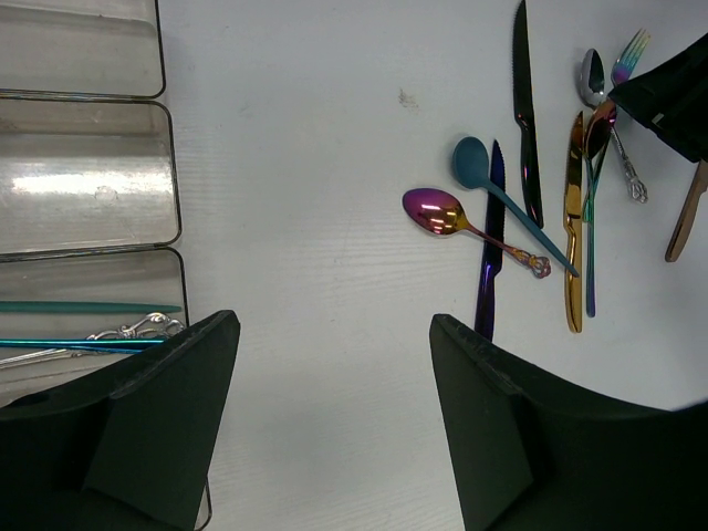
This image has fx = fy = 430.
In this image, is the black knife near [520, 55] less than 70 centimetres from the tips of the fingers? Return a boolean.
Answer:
true
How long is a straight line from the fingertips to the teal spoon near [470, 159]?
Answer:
Approximately 25.2 centimetres.
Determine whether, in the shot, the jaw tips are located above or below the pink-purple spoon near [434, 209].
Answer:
In the shot, the jaw tips are below the pink-purple spoon near [434, 209].
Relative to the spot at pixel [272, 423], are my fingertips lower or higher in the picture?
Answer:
The fingertips are higher in the picture.
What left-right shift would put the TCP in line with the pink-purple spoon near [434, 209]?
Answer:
7.2 centimetres right, more or less.
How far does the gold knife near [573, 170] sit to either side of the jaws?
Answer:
Around 21.9 centimetres right.
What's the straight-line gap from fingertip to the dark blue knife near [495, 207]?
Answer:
Looks like 27.2 centimetres.
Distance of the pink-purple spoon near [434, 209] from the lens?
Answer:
I'd estimate 34.4 centimetres.
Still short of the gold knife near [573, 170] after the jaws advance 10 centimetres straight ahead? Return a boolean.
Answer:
true
